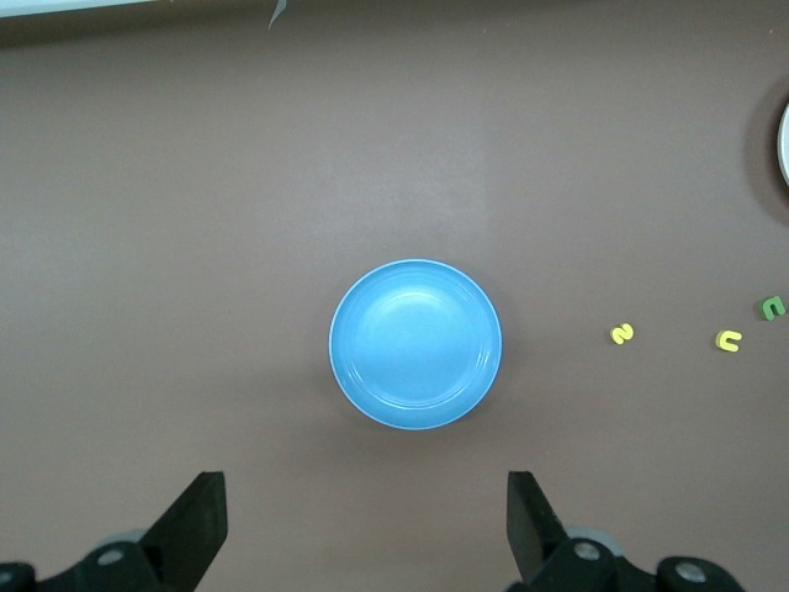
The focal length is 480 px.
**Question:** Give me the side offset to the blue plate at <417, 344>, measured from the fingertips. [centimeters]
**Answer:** 3.2 cm right

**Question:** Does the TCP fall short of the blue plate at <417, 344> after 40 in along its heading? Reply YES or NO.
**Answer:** NO

